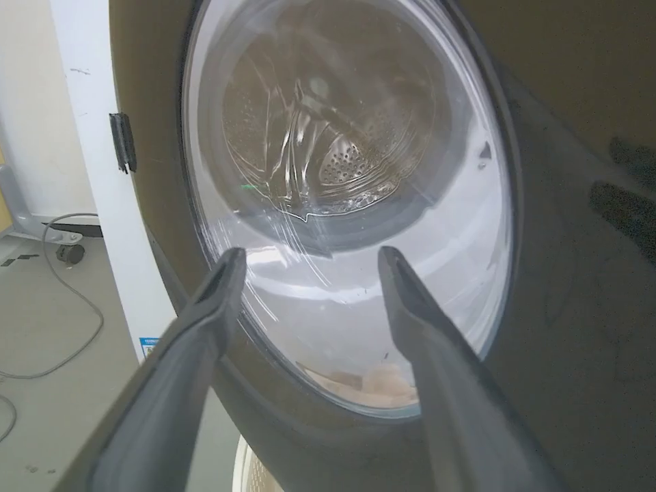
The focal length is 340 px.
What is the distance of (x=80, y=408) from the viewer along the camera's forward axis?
0.573 meters

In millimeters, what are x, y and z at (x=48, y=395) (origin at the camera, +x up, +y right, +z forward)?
(-277, -513, 586)

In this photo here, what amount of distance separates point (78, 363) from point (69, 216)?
54.5cm

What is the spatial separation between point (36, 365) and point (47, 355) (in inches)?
1.04

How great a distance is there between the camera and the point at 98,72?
0.330 m

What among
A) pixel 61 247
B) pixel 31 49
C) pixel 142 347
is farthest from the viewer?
pixel 61 247

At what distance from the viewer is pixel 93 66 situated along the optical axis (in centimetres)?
32.7

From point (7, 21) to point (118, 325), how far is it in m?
0.752

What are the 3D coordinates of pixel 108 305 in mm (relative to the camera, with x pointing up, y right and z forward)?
(-144, -532, 791)

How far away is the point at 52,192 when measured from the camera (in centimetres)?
93.3

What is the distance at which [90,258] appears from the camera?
93.9 cm

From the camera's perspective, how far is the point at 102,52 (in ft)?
1.051

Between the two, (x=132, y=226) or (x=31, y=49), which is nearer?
(x=132, y=226)

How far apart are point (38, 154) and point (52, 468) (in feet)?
2.630

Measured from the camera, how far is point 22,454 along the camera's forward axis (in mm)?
498

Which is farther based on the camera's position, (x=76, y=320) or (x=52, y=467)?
(x=76, y=320)

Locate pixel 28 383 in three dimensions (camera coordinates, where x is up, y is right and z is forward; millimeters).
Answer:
(-262, -567, 599)

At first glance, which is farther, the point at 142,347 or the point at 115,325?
the point at 115,325

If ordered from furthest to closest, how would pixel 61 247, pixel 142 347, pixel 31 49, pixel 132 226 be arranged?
pixel 61 247 → pixel 31 49 → pixel 142 347 → pixel 132 226

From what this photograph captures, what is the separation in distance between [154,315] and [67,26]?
1.276 ft

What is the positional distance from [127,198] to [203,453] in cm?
42.2

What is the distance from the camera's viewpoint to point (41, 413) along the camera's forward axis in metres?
0.558

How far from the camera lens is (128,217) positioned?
16.57 inches
